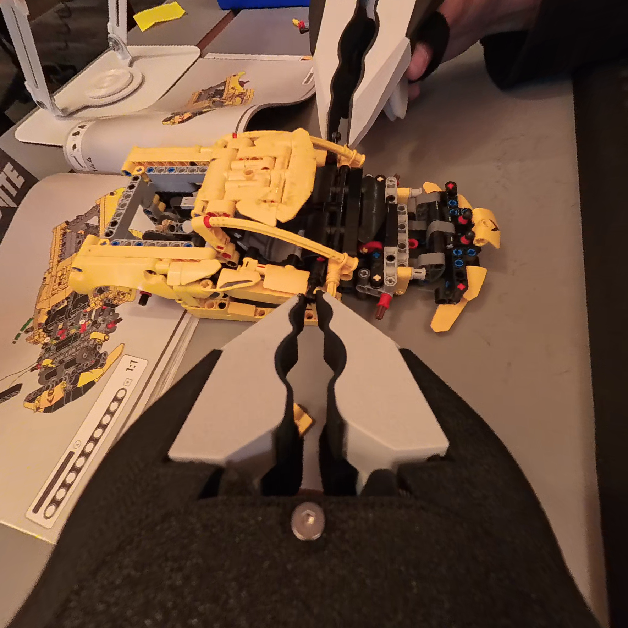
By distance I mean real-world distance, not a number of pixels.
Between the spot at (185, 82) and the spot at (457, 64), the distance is 32 centimeters.
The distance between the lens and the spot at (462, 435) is 7 centimeters.
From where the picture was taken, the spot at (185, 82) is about 37 centimeters away.
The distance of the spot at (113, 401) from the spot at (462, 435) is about 20 centimeters.
